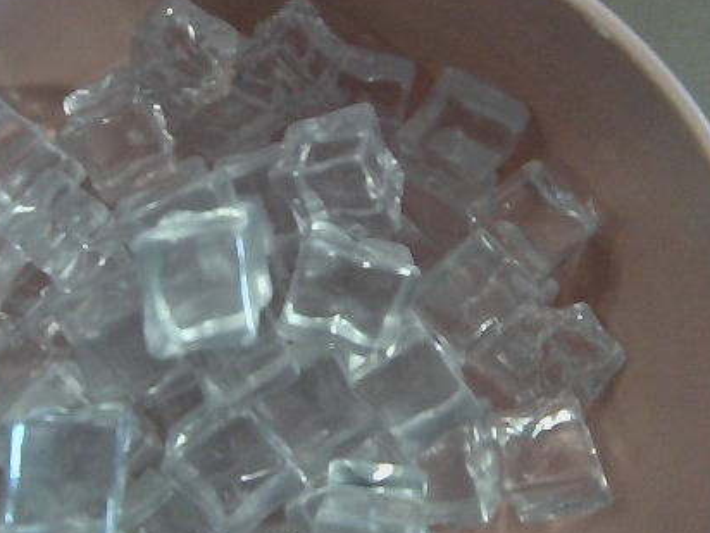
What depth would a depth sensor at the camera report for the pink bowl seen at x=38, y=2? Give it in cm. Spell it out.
Fifteen centimetres.

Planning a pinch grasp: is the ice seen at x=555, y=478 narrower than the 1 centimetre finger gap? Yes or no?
No.

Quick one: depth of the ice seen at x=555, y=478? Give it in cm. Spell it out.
Nineteen centimetres.

